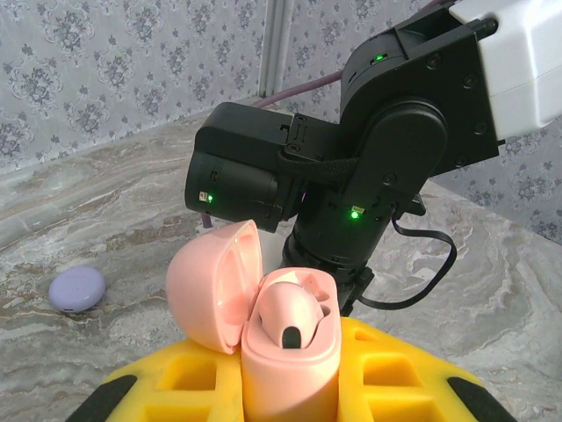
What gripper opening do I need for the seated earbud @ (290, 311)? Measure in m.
0.013 m
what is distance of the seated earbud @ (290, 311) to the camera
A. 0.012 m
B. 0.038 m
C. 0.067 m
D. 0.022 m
C
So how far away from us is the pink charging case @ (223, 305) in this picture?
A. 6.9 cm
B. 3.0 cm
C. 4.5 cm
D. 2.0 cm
A
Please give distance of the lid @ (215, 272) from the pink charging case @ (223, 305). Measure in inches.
0.3 in
